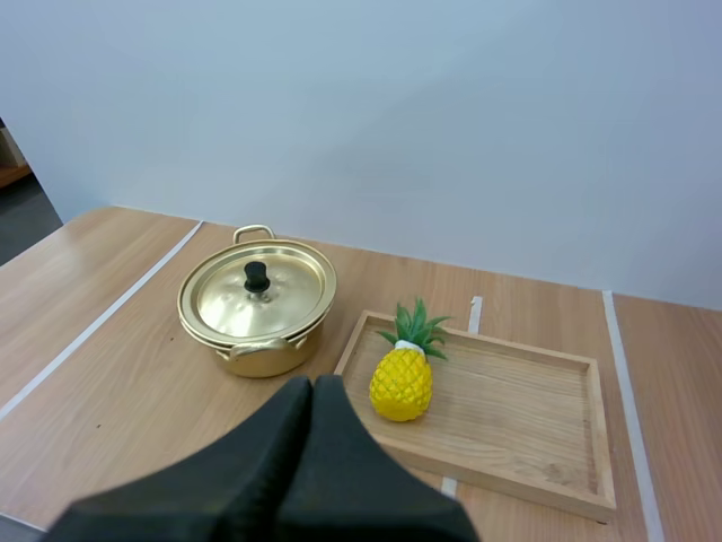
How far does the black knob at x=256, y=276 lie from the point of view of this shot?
Depth: 17.9 in.

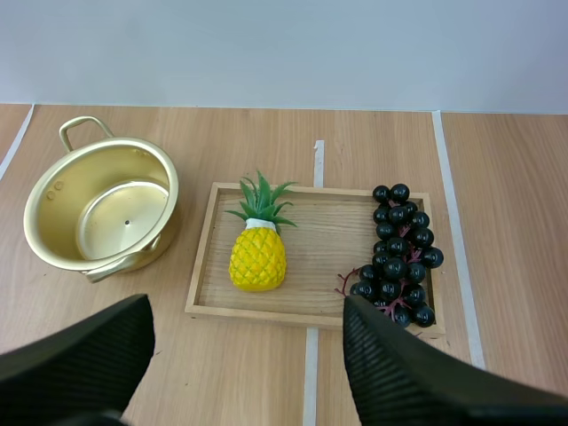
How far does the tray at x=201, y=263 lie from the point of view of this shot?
Depth: 14.9 in.

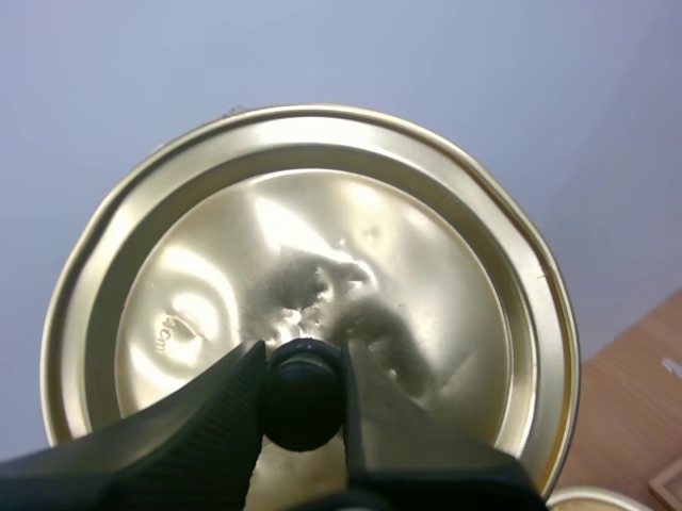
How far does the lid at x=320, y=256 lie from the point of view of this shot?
Depth: 5.5 in.

